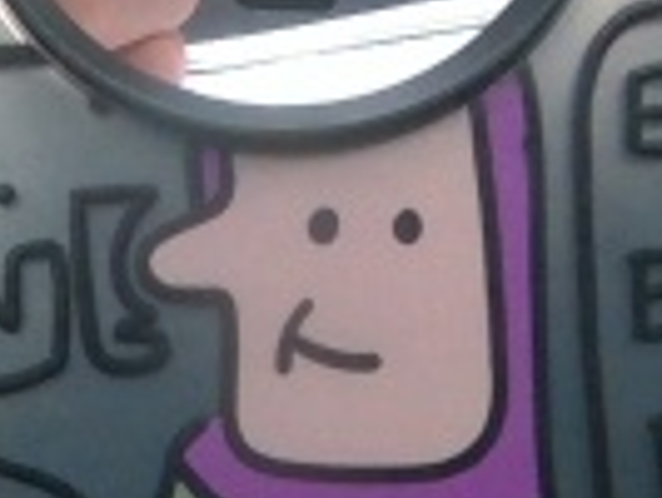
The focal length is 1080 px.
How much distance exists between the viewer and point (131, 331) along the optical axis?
7.9cm

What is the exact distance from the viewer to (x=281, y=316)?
80 mm

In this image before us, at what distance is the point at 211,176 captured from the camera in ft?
0.263

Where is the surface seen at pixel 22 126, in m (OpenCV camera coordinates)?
(-0.023, -0.009, 0.080)

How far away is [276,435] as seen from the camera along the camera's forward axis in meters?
0.079

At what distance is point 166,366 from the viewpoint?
7.9 cm

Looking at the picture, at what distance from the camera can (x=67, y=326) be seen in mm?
78

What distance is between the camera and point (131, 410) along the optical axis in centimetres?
7.8

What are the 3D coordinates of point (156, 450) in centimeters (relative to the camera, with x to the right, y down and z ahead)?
(-1.3, 1.5, 7.8)

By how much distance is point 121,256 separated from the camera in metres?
0.079

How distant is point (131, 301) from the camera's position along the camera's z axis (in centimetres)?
7.9

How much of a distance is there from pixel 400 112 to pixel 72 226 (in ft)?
0.084

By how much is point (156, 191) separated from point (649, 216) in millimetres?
36

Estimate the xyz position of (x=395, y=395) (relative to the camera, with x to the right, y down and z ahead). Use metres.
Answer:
(0.004, 0.011, 0.080)

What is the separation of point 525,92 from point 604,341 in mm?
19
